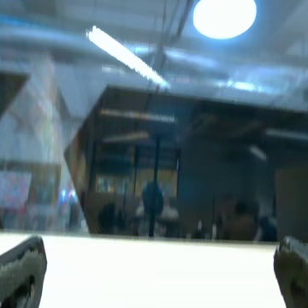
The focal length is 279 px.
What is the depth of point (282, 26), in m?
0.82
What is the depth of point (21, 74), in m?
0.68
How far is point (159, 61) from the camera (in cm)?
74.9
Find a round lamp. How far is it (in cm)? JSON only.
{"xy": [224, 15], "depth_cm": 79.1}
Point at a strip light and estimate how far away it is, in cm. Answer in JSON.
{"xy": [127, 55], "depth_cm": 73.4}
